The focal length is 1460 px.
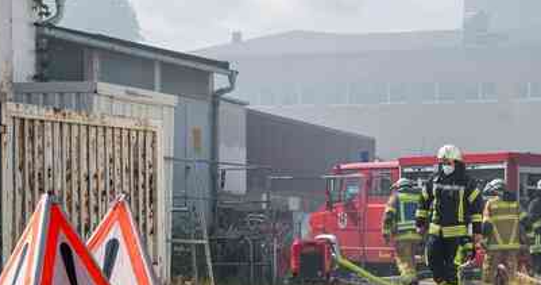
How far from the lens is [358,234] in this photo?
2602 centimetres

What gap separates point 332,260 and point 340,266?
1.10ft

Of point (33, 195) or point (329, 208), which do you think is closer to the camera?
point (33, 195)

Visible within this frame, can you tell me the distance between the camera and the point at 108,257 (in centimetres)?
823

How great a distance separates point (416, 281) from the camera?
20.2 m

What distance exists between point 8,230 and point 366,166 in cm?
1120

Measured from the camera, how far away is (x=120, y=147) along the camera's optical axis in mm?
17972

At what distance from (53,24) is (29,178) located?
1048 centimetres

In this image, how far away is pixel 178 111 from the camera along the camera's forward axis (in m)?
30.2

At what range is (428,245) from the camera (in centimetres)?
1666

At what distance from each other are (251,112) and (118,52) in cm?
1159

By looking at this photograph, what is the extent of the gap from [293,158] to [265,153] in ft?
9.41

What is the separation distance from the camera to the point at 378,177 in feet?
86.2

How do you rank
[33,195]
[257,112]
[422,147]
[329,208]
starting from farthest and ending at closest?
[422,147] → [257,112] → [329,208] → [33,195]

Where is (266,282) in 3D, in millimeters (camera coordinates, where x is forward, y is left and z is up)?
(23094, 64, -2215)

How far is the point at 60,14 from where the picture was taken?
86.2 ft

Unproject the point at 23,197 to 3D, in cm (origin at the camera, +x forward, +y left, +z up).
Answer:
(1649, 277, -62)

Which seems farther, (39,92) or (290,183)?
(290,183)

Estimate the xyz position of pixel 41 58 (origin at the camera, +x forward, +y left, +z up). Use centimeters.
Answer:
(2667, 417, 152)

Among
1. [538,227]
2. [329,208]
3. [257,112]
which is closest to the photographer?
[538,227]

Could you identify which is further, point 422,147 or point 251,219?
point 422,147

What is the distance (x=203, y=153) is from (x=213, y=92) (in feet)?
5.79

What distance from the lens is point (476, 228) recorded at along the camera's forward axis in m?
16.6
